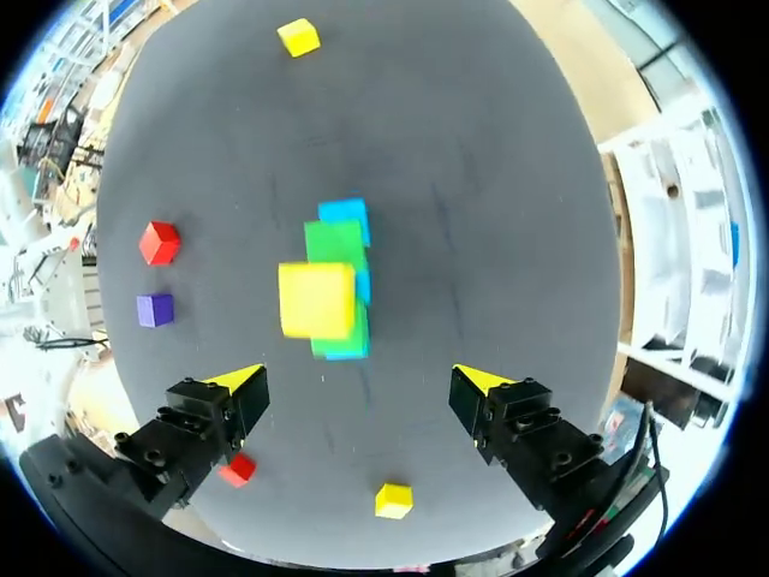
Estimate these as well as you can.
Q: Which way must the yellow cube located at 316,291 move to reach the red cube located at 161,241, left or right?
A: left
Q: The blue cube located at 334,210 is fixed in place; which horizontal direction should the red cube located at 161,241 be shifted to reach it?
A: right
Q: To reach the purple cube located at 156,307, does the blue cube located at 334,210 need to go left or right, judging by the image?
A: left
